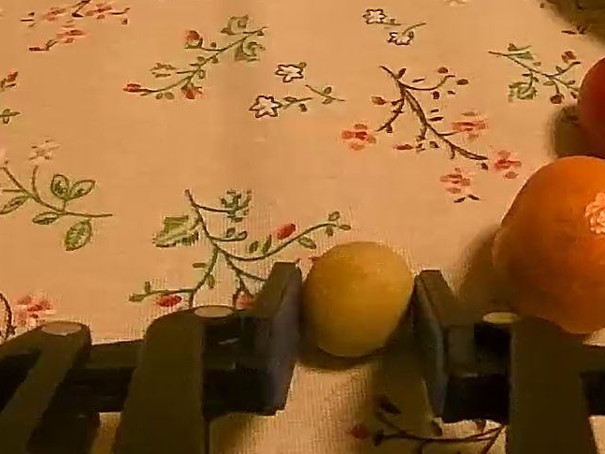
Which side of the small pale yellow-brown round fruit at x=358, y=285, left or right as the camera sees it, would you poke so that it slides closer to the large orange mandarin at x=576, y=251?
Answer:
left
Which half of the picture (left or right) would you mask so that the large orange mandarin at x=576, y=251 disappears?
Answer:
right
